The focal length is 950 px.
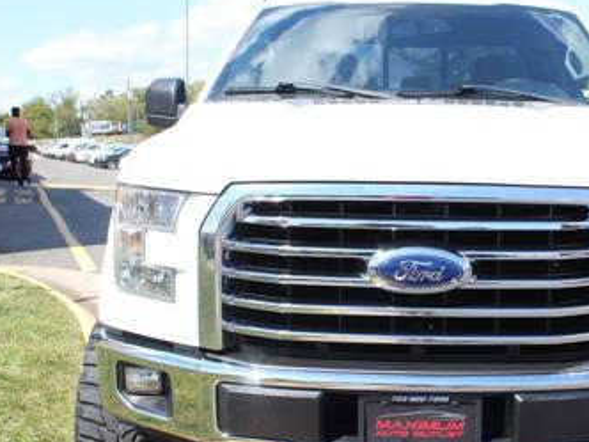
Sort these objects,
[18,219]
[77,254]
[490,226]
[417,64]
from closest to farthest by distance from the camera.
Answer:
[490,226] → [417,64] → [77,254] → [18,219]

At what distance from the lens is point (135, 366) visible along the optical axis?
9.58ft

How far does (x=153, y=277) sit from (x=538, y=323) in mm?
1167

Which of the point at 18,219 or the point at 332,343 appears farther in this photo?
the point at 18,219

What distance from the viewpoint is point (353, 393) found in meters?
2.65

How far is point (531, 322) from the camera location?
272 centimetres

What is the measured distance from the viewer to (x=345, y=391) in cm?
265

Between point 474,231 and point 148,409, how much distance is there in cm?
112

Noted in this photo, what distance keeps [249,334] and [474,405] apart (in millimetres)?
682

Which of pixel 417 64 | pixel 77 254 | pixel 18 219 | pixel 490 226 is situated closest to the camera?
pixel 490 226

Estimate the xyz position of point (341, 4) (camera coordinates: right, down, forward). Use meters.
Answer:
(0.23, -1.06, 4.70)

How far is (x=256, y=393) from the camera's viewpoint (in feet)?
8.81

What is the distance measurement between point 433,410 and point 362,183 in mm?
672

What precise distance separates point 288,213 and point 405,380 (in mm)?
581

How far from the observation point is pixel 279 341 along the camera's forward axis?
2.78 meters

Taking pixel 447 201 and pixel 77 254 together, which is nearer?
pixel 447 201

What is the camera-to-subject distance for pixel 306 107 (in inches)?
140

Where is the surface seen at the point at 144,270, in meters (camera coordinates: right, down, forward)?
(-0.46, 0.15, 2.97)

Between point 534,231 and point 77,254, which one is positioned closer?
point 534,231

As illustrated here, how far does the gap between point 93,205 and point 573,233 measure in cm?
1584

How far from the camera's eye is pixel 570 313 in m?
2.67

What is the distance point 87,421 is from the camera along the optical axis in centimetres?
322

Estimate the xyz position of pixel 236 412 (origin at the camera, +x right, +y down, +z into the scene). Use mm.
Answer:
(-164, 547, 2713)
